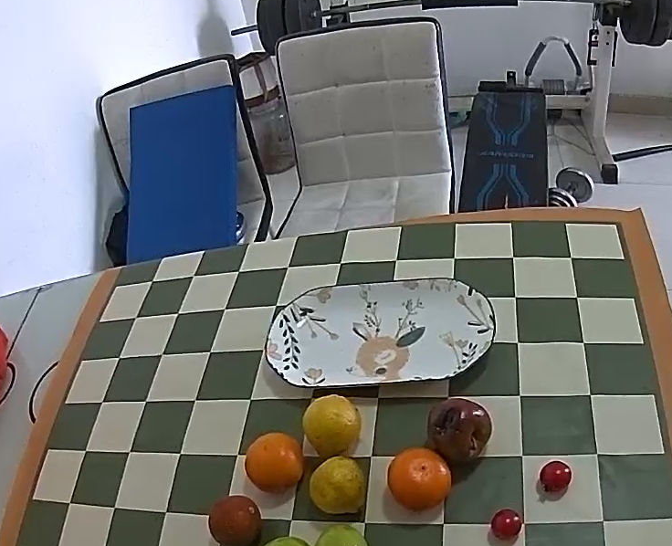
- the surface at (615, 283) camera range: 0.7 m
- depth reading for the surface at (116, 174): 1.5 m
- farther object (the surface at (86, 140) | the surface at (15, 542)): The surface at (86, 140)
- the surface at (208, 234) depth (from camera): 1.4 m
